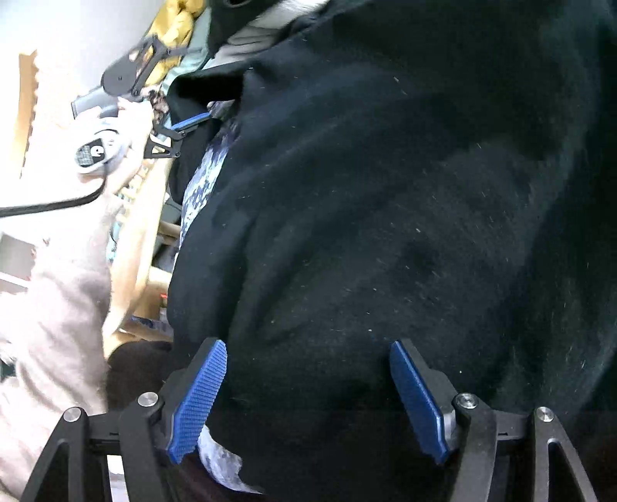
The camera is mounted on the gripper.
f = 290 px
**Question:** Along the viewing direction, how far away is the spot at (271, 380) in cm? Answer in a sentence.
**Answer:** Measured from the camera, the spot at (271, 380) is 16 centimeters away.

**Question:** How far is the spot at (378, 90) away from the spot at (284, 163) in cm? Answer in a sentence.
**Answer:** Measured point to point, the spot at (378, 90) and the spot at (284, 163) are 9 centimeters apart.

**Question:** How far is the spot at (273, 152) beyond the spot at (378, 90) as seen from the camera in cm? Answer in a sentence.
**Answer:** Taking the spot at (378, 90) as the reference, the spot at (273, 152) is farther away by 6 centimeters.

**Question:** please estimate depth for the spot at (284, 163)
[cm] Answer in a sentence.
**Answer:** The picture puts the spot at (284, 163) at a depth of 21 centimeters.

**Question:** Which one is more distant from the lens: the spot at (301, 414) or the spot at (486, 253)? Answer in a sentence.
**Answer:** Of the spot at (301, 414) and the spot at (486, 253), the camera is farther from the spot at (301, 414).

